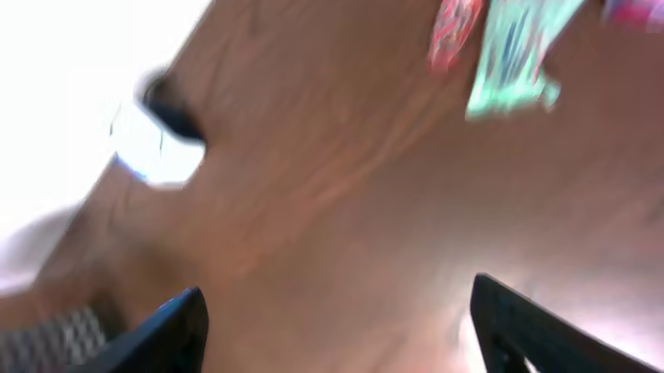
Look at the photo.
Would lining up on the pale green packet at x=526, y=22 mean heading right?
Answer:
yes
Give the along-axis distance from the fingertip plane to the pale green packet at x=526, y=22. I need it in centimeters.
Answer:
24 cm
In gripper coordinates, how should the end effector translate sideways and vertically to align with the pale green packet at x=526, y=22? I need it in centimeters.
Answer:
right: 16 cm / up: 8 cm
